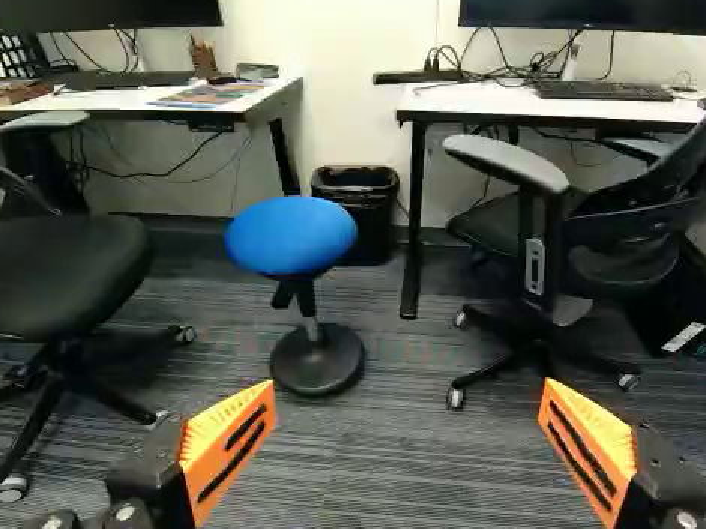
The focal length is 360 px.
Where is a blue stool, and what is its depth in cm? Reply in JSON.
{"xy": [289, 239], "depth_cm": 82.4}
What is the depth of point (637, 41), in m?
1.287
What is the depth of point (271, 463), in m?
1.011
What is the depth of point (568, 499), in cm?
94.4
